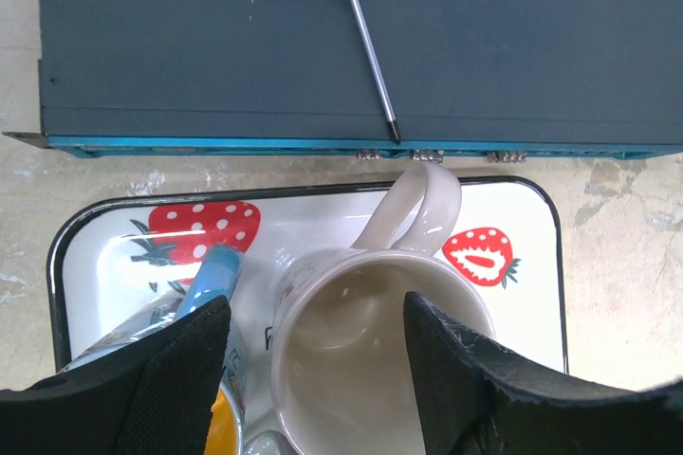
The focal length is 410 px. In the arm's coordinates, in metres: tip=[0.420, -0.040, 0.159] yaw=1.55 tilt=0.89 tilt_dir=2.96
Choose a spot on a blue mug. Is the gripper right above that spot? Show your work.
Blue mug: pixel (209, 279)
Going straight down, the gripper lands at: (291, 276)
Error right in the picture ≈ -0.043 m
Error up in the picture ≈ 0.005 m
Picture right, in the arm's axes = (cos(yaw), sin(yaw)) = (cos(1.55), sin(1.55)) = (0.021, 1.000)
Picture up, in the arm's axes = (-sin(yaw), cos(yaw)) = (-1.000, 0.021)
Move = error right × picture right + error up × picture up = -0.043 × (0.021, 1.000) + 0.005 × (-1.000, 0.021) = (-0.006, -0.043) m
Goal = tip + move = (0.420, -0.040) + (-0.006, -0.043) = (0.414, -0.083) m
Distance to move = √((-0.006)² + (-0.043)²) = 0.043 m
Lined up (within 0.02 m)? 0.043 ≥ 0.02, so no
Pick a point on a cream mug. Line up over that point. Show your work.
Cream mug: pixel (351, 332)
Going straight down, the gripper lands at: (291, 276)
Error right in the picture ≈ 0.041 m
Error up in the picture ≈ -0.038 m
Picture right, in the arm's axes = (cos(yaw), sin(yaw)) = (cos(1.55), sin(1.55)) = (0.021, 1.000)
Picture up, in the arm's axes = (-sin(yaw), cos(yaw)) = (-1.000, 0.021)
Move = error right × picture right + error up × picture up = 0.041 × (0.021, 1.000) + (-0.038) × (-1.000, 0.021) = (0.039, 0.040) m
Goal = tip + move = (0.420, -0.040) + (0.039, 0.040) = (0.459, 0.000) m
Distance to move = √(0.039² + 0.040²) = 0.056 m
Lined up before moving (within 0.02 m)? 0.056 ≥ 0.02, so no
